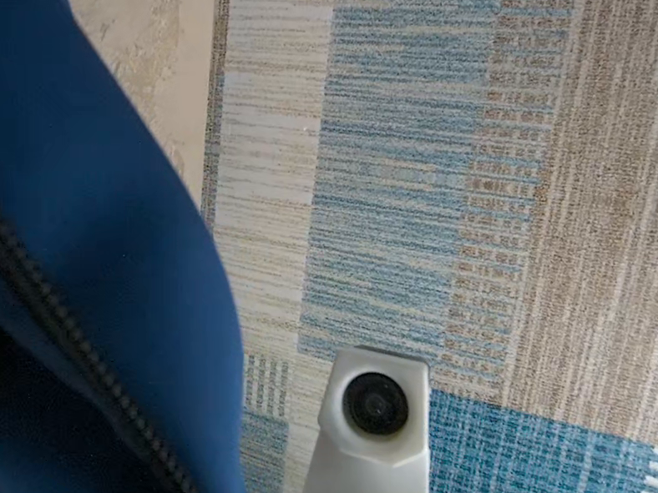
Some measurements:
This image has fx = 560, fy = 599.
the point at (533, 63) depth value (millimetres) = 530
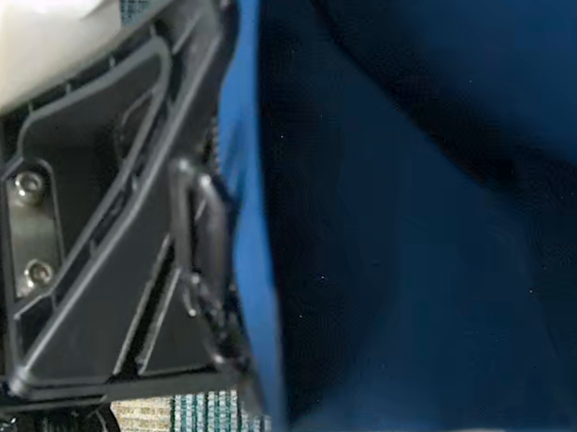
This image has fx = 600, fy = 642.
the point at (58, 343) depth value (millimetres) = 111
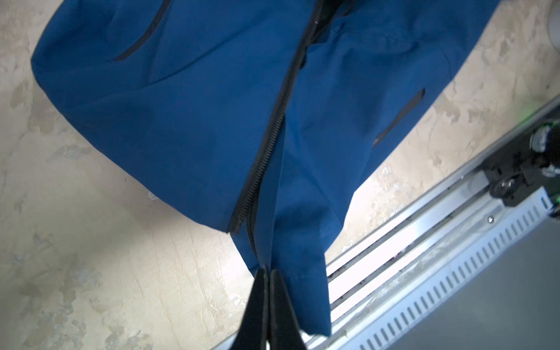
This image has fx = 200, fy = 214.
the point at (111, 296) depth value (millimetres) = 215
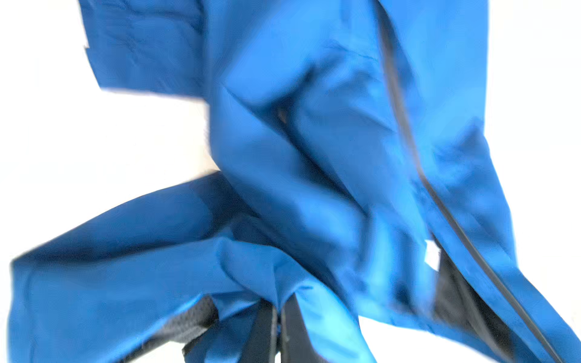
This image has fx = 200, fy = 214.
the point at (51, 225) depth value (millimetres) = 238
